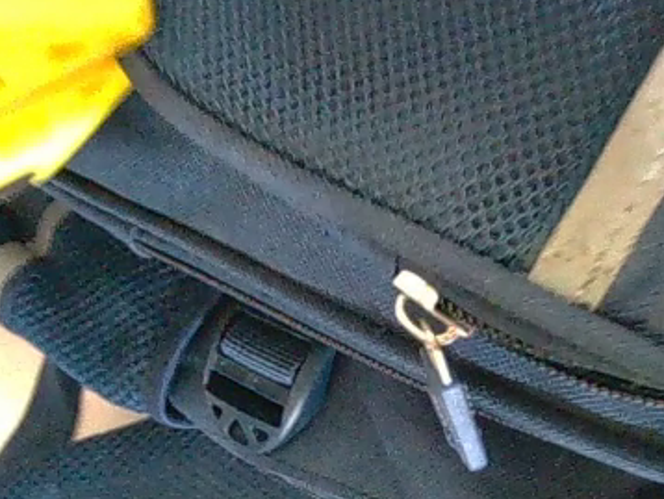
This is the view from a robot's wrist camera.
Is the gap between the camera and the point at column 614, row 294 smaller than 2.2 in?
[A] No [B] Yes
[A]
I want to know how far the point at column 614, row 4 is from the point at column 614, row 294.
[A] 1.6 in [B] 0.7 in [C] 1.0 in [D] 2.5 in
[A]
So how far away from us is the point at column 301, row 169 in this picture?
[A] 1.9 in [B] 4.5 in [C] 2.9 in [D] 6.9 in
[B]
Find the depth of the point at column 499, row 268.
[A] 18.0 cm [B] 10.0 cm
[B]
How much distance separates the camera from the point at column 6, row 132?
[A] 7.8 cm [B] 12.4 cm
[B]
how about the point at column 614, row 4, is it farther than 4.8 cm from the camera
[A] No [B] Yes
[B]
